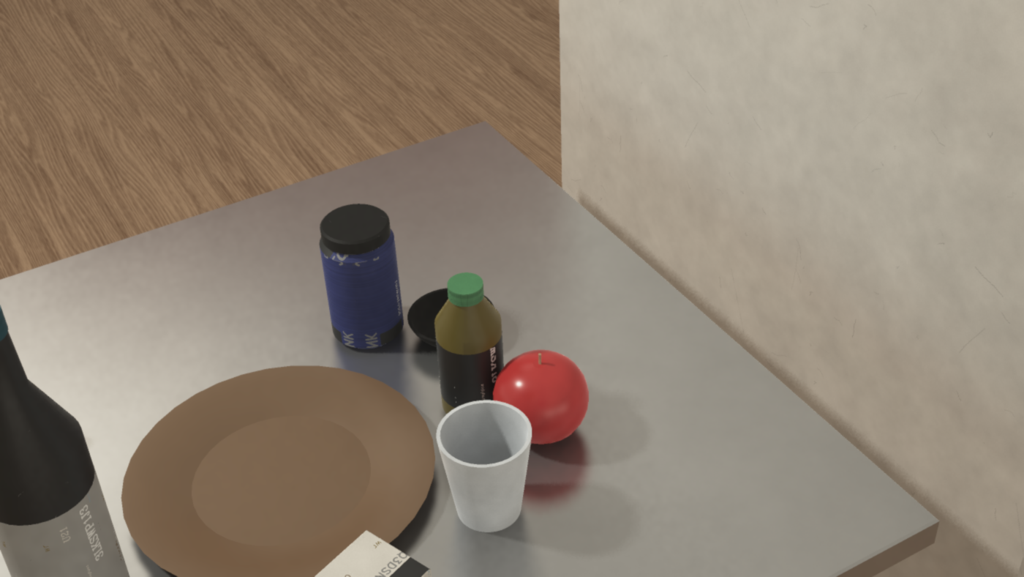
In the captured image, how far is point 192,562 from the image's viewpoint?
1028 mm

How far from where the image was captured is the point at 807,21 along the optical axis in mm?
1162

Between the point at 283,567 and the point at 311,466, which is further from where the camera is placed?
the point at 311,466

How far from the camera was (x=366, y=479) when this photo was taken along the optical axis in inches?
43.45

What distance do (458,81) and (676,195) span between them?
6.675 ft

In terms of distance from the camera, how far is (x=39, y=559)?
0.901 metres

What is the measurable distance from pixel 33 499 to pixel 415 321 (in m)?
0.452

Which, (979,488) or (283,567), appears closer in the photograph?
(283,567)

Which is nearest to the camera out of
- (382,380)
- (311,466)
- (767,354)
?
(311,466)

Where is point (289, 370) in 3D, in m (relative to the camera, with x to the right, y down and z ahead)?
(-0.202, 0.075, 1.200)

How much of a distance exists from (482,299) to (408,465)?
151 mm

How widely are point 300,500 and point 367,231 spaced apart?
24.5cm

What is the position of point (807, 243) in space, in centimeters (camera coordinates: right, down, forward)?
(28.4, -4.3, 127.4)

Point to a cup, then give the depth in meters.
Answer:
[486,443], 1.074 meters

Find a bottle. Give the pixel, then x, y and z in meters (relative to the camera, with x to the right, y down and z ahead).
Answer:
[467,343], at (-0.037, 0.046, 1.103)

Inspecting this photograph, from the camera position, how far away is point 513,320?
4.163ft

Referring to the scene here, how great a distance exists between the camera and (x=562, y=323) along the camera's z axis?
4.143ft

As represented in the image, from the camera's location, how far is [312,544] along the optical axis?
1.046 metres

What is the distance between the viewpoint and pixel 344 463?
112.0cm
